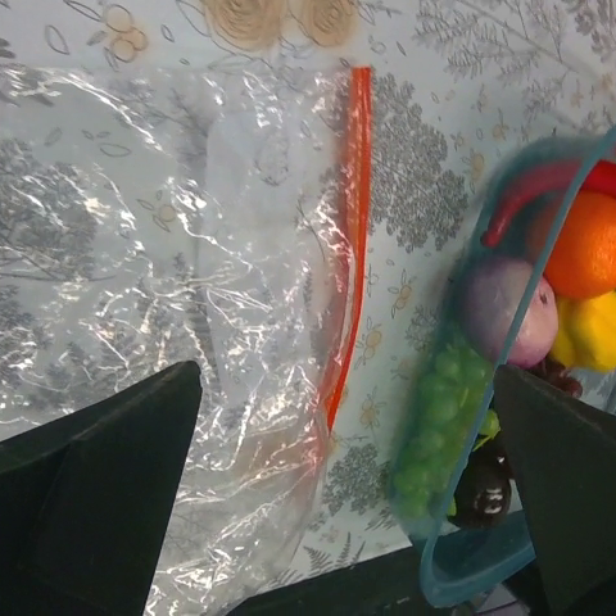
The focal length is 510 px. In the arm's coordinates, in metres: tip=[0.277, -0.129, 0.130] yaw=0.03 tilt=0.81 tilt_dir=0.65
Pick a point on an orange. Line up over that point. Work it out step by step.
Orange: at (596, 256)
Spot straight below the gripper: (186, 270)
Offset right in the image ≈ 0.248 m
Offset up in the image ≈ -0.028 m, after correcting for the viewing angle (in raw pixels, the point is above the landing spot)
Image right, in the arm's axes = (cos(yaw), sin(yaw)) = (cos(0.03), sin(0.03)) = (1.000, 0.030)
Image up, in the arm's axes = (-sin(yaw), cos(yaw)) = (-0.030, 1.000)
Move = offset right · image right + offset up · image up = 0.248 · (1.000, 0.030) + (-0.028) · (-0.030, 1.000) = (0.249, -0.021) m
Target = tip + move = (0.277, -0.129) + (0.249, -0.021) = (0.526, -0.150) m
Distance to move = √(0.249² + (-0.021)²) = 0.250 m
Lined up already (within 0.02 m)? 0.250 ≥ 0.02, so no
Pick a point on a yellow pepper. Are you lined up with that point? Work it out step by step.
Yellow pepper: at (596, 327)
Spot straight below the gripper: (186, 270)
Offset right in the image ≈ 0.281 m
Offset up in the image ≈ -0.093 m
Image right, in the arm's axes = (cos(yaw), sin(yaw)) = (cos(0.03), sin(0.03)) = (1.000, 0.030)
Image up, in the arm's axes = (-sin(yaw), cos(yaw)) = (-0.030, 1.000)
Move = offset right · image right + offset up · image up = 0.281 · (1.000, 0.030) + (-0.093) · (-0.030, 1.000) = (0.284, -0.085) m
Target = tip + move = (0.277, -0.129) + (0.284, -0.085) = (0.561, -0.214) m
Distance to move = √(0.284² + (-0.085)²) = 0.296 m
Lined up (within 0.02 m)? 0.296 ≥ 0.02, so no
